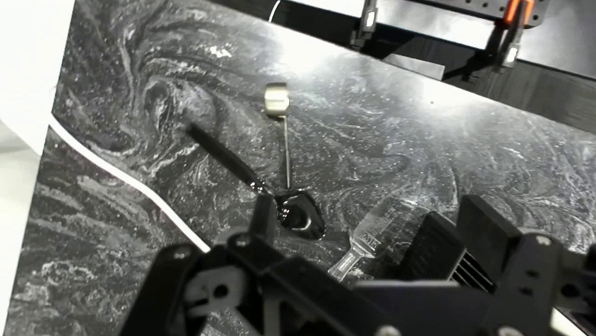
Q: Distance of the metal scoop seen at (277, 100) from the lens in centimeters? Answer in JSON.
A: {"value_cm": 41.0}
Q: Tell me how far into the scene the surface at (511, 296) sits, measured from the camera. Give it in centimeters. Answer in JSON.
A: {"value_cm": 8.1}
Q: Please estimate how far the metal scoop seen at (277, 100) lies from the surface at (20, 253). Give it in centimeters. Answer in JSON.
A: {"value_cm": 43.7}
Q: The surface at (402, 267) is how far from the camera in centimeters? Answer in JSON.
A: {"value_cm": 47.4}
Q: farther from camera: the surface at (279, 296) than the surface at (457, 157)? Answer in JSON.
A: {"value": false}
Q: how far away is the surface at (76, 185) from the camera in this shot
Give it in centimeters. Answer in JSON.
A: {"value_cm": 47.4}
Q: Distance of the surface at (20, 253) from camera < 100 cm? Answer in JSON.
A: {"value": true}
